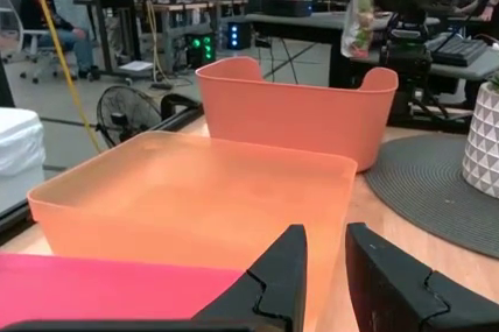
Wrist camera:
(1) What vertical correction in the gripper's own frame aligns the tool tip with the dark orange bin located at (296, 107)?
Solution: 34 mm down.
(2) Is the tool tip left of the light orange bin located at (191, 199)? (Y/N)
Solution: N.
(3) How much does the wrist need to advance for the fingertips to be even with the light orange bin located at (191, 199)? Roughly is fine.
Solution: Approximately 303 mm.
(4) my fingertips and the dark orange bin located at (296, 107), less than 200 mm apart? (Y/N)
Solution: N.
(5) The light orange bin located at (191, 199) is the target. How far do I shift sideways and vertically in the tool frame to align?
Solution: 122 mm left and 127 mm down.
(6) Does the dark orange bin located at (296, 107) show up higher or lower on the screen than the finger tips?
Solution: Higher.
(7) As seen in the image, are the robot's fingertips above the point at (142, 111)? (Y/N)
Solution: N.
